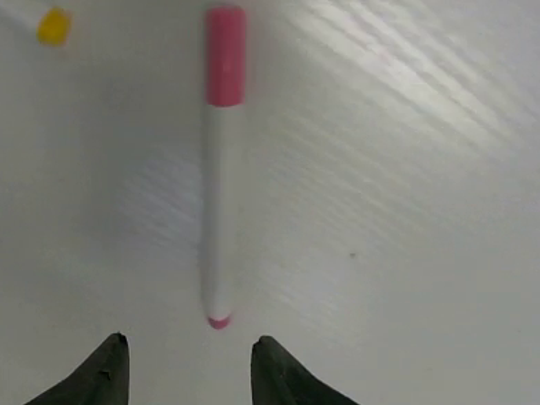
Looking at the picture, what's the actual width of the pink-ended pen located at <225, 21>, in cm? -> I'd put it at 1.4 centimetres.
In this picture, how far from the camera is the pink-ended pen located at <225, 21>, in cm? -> It's about 17.5 centimetres away.
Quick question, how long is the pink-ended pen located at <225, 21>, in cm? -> I make the pink-ended pen located at <225, 21> about 12.5 centimetres.
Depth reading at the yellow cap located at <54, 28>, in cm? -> Around 17.8 centimetres.
